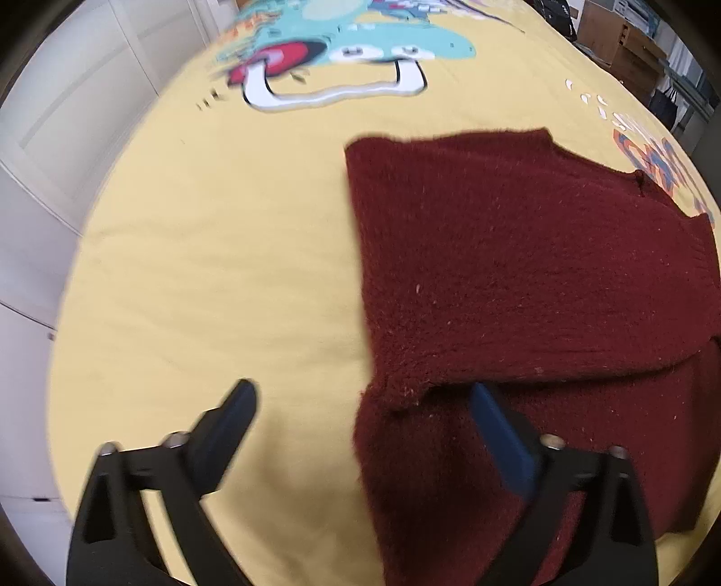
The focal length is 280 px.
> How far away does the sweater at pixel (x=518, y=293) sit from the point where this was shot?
13.4 centimeters
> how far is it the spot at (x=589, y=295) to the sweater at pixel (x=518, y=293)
5.6 centimeters
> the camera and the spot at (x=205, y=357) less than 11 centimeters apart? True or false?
false
